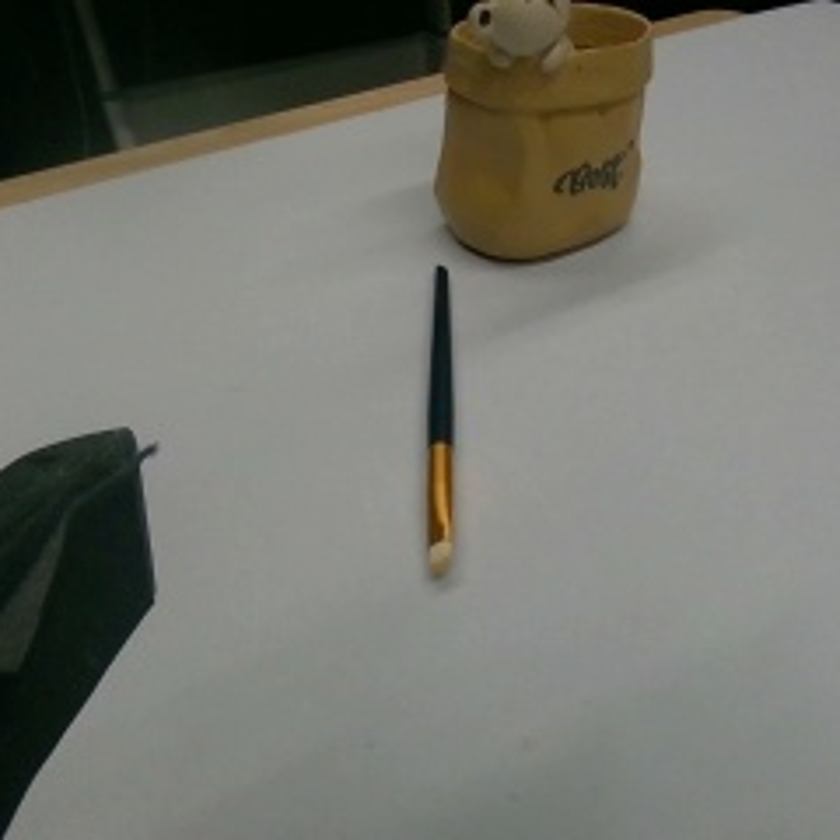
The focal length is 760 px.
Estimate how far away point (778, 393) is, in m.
0.24
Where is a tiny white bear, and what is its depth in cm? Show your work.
Location: (519, 40)
Edges: (484, 36), (565, 36)
Span in pixels = 565 - 484 = 81 px
True span ≈ 2.7 cm
Depth = focal length × true span / span in pixels = 760 × 2.7 / 81 = 25.3 cm
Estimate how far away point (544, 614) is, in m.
0.18
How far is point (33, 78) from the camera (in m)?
1.50
